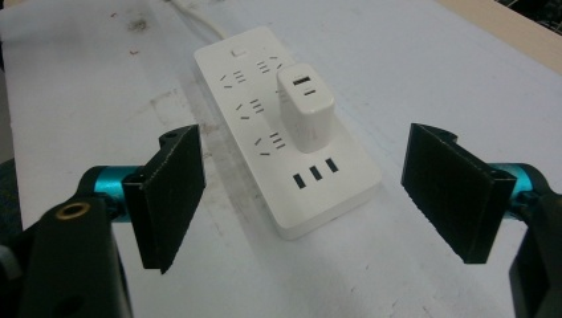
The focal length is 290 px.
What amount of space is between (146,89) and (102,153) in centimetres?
8.5

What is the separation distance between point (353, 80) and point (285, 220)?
0.583 ft

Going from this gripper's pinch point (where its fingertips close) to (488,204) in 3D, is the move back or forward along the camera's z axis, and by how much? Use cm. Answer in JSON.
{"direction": "back", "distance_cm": 3.6}

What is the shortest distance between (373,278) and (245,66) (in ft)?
0.71

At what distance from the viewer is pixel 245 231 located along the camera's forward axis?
0.751ft

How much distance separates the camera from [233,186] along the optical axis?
250 mm

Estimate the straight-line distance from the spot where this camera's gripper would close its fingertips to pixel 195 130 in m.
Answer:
0.05

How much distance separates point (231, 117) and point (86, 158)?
15.2 centimetres

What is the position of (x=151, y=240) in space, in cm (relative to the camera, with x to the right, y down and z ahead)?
(-3.5, 2.2, 7.8)

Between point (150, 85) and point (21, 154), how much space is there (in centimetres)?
14.2

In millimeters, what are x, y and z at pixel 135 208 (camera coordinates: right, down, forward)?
(-38, 13, 75)

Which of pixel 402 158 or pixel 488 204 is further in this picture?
pixel 402 158

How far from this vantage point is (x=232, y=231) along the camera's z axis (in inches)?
9.05

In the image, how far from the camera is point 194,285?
211 mm

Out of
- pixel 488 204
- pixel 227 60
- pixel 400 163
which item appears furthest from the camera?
pixel 227 60

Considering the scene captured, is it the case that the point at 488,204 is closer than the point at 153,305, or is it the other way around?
the point at 488,204

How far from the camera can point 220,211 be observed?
0.785 ft

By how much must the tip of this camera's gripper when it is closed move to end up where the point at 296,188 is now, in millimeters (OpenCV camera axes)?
(3, 16, 100)

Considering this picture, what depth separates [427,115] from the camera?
27.3cm

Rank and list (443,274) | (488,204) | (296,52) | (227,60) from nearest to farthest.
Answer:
(488,204) → (443,274) → (227,60) → (296,52)

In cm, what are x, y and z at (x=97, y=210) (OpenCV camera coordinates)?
(-4.4, 1.2, 6.8)

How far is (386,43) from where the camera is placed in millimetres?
330

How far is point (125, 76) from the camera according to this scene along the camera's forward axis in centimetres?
33.4

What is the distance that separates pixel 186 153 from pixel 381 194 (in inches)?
7.15

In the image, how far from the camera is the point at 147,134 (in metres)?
0.29

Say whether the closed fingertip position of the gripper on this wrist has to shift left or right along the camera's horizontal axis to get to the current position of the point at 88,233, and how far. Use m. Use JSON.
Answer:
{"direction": "left", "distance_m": 0.050}
